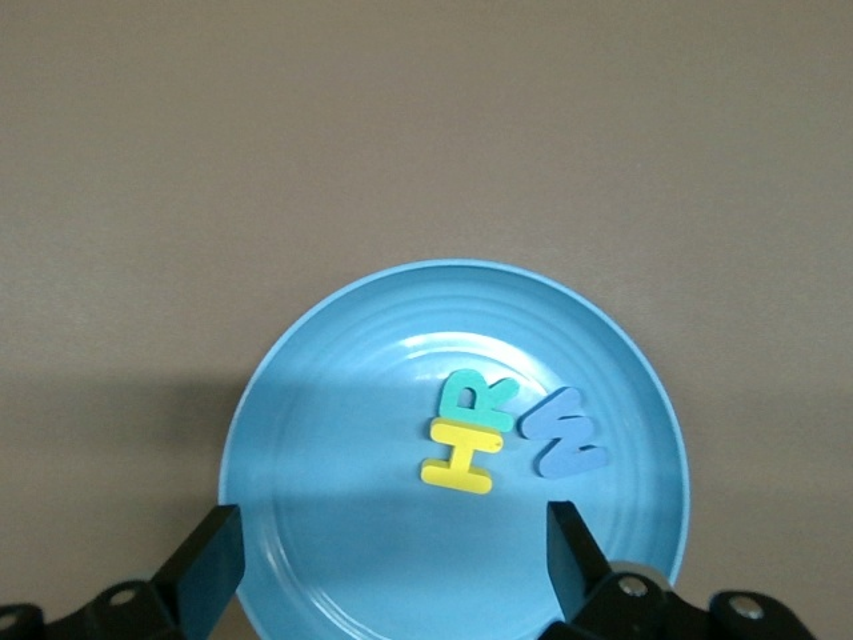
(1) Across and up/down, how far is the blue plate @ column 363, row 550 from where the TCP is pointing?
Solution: Left: 18mm; down: 48mm.
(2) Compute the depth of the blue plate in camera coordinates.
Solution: Approximately 228mm.
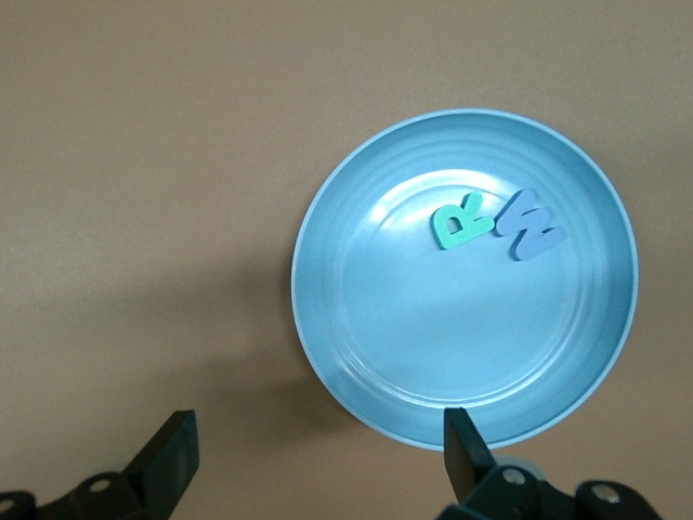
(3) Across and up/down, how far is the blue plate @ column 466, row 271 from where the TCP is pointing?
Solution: Right: 83mm; up: 43mm.
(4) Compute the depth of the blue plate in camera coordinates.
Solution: Approximately 255mm.
